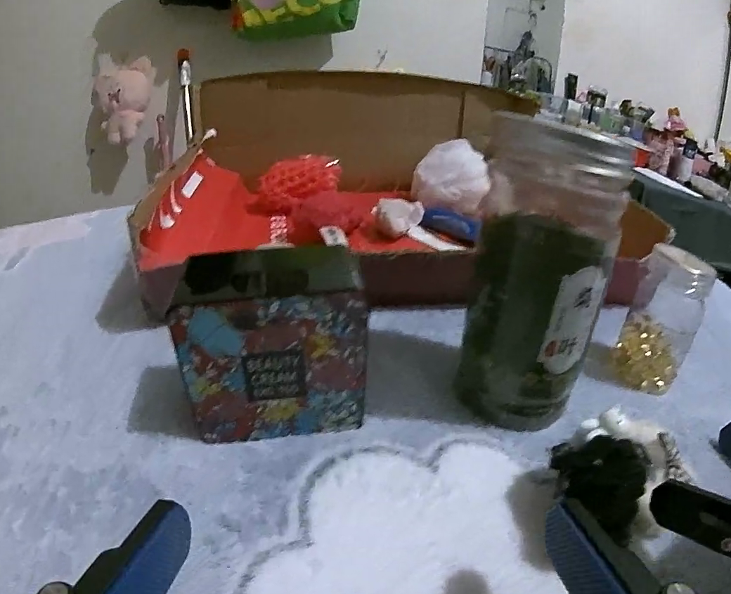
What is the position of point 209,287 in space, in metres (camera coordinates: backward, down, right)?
(-0.141, -0.005, -0.053)

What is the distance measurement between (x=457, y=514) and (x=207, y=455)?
0.099m

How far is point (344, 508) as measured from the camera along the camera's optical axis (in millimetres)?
137

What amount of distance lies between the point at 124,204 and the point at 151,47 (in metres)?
0.511

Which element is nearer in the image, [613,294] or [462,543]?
[462,543]

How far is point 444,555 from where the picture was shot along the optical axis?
4.80 inches

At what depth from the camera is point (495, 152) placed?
5.98 inches

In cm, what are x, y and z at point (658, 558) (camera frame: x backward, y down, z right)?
(-11.4, 9.3, 11.5)

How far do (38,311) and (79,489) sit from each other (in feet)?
0.582

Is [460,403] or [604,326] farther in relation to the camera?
[604,326]

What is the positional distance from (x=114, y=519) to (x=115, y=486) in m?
0.016

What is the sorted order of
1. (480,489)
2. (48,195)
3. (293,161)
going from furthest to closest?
(48,195) > (293,161) > (480,489)

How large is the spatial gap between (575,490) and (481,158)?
369 mm

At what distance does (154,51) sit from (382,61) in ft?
2.219

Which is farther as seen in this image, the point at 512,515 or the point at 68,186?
the point at 68,186

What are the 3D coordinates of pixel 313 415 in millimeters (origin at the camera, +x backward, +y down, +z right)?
(-165, 47, -21)

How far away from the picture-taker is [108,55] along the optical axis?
0.979 metres

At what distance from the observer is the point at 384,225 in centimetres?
33.2

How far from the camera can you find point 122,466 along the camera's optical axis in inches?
5.60

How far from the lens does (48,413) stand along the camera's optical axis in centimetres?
16.1

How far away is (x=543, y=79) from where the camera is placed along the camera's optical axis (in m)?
1.303

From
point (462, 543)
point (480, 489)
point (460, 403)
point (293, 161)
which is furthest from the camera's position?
point (293, 161)

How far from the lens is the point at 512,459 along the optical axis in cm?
16.1
